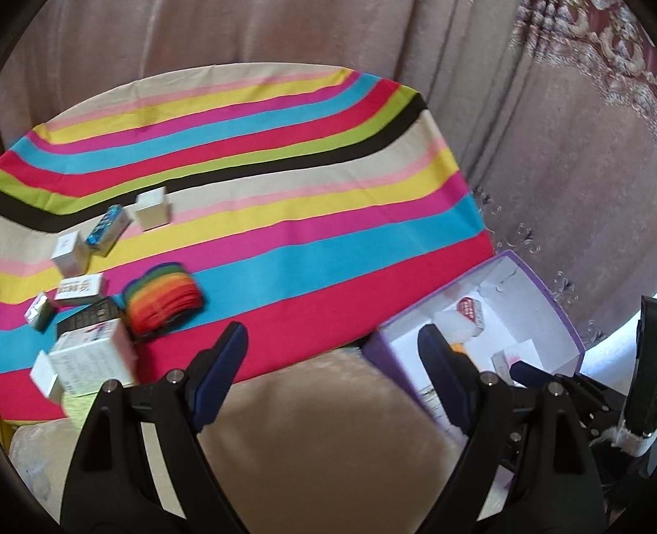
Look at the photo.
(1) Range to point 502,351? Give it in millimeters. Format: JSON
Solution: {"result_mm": 318}
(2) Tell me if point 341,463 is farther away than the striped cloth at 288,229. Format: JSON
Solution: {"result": false}
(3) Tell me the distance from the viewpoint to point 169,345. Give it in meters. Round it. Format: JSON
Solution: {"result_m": 0.19}
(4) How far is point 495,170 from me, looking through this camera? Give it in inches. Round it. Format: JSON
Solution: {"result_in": 31}
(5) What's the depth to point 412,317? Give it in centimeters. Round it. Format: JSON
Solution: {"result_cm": 29}
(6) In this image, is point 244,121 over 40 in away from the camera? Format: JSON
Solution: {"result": false}
